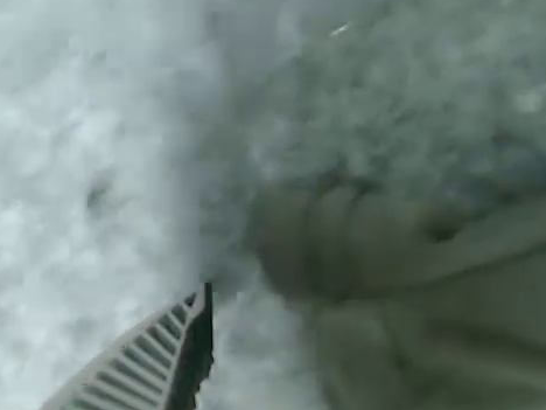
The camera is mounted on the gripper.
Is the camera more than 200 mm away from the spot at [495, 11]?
no
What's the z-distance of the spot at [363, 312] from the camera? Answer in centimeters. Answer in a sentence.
In this image, the depth of the spot at [363, 312] is roughly 12.5 cm.
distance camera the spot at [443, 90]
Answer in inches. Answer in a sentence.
From the lens, the spot at [443, 90] is about 4.3 in away.
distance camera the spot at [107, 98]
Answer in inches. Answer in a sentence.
The depth of the spot at [107, 98] is 4.2 in.
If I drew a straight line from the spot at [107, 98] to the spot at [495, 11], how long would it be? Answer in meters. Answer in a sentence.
A string stretched from the spot at [107, 98] to the spot at [495, 11] would measure 0.076 m.
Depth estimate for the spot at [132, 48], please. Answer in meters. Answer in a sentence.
The camera sees the spot at [132, 48] at a depth of 0.102 m.
